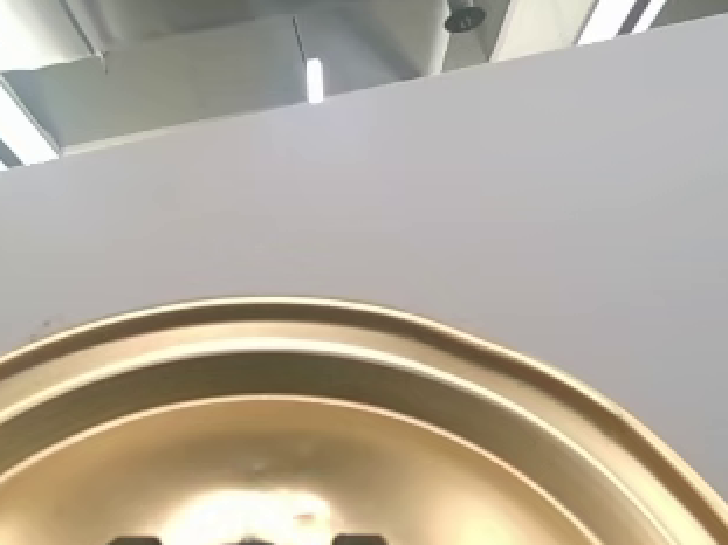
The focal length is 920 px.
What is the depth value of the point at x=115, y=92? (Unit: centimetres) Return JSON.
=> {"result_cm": 319.2}
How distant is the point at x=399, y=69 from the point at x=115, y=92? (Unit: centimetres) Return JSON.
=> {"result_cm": 99.3}
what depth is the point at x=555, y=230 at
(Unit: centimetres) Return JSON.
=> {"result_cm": 39.8}
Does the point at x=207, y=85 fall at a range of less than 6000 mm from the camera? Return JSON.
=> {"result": true}
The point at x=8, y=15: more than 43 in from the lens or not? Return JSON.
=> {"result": true}
